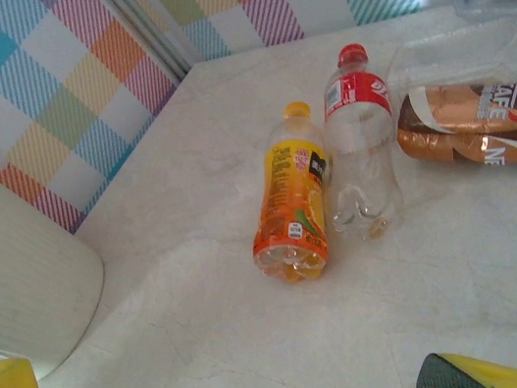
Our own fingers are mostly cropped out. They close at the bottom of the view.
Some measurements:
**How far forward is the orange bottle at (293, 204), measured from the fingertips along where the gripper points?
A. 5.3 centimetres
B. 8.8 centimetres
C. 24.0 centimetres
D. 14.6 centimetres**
C. 24.0 centimetres

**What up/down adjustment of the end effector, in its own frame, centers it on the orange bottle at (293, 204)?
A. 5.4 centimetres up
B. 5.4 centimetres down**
B. 5.4 centimetres down

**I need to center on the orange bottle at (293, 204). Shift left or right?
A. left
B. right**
B. right

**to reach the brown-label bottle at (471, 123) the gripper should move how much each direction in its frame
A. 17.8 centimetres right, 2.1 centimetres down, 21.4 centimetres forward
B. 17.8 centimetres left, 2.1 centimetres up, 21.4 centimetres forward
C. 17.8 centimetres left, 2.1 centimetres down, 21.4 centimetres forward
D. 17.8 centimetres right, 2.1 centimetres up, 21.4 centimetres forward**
D. 17.8 centimetres right, 2.1 centimetres up, 21.4 centimetres forward

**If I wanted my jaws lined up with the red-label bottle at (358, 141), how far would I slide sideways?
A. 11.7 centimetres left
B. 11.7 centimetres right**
B. 11.7 centimetres right

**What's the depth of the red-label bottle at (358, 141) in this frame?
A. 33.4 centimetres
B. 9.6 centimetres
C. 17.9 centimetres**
A. 33.4 centimetres

